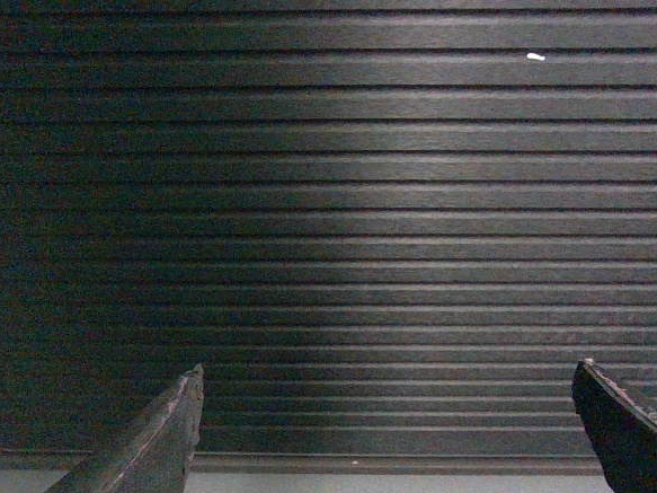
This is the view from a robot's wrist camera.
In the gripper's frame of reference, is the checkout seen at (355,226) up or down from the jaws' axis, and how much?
76 millimeters down
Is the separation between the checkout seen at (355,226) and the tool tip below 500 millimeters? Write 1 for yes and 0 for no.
1
